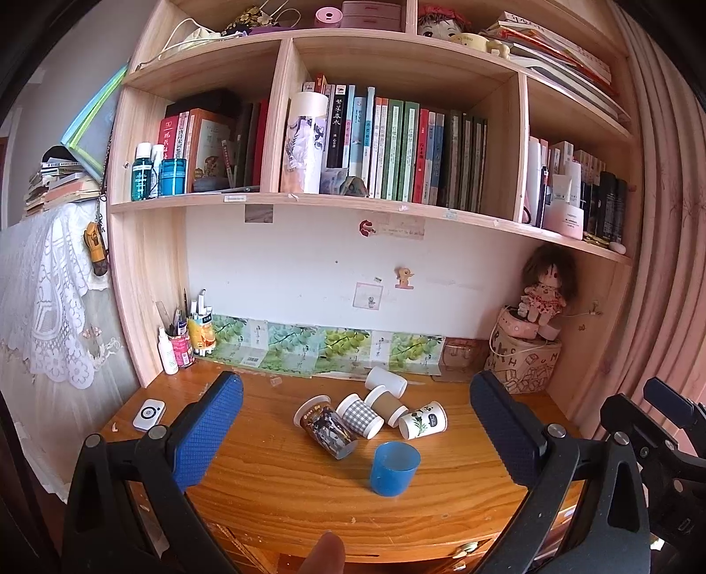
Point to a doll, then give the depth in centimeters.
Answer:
(545, 295), 59.5 centimeters

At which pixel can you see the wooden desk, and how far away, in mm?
(287, 481), 382 mm

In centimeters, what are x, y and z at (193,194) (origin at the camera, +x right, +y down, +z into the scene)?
(-26.2, -16.4, 36.7)

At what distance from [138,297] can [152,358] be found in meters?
0.17

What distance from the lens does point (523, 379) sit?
627mm

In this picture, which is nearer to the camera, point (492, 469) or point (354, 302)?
point (492, 469)

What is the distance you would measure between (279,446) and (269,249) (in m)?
0.48

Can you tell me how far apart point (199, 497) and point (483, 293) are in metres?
0.82

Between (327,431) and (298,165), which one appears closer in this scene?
(298,165)

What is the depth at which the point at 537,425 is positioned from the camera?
0.07 m

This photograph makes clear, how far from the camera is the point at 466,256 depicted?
0.67 metres

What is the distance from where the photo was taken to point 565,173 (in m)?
0.41

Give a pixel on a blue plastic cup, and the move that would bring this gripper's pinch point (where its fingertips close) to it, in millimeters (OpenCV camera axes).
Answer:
[394,469], offset (60, 220, 205)

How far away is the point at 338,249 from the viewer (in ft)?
2.24

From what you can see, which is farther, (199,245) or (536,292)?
(199,245)

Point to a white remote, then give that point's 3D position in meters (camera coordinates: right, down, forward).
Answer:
(149, 414), at (-0.448, 0.262, 0.427)

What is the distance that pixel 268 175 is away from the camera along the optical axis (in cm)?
35.4

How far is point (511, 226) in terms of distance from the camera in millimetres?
356

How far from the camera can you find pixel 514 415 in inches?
2.89

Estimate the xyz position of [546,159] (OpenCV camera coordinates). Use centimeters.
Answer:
(43.0, -30.2, 43.5)

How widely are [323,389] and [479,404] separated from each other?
594 millimetres
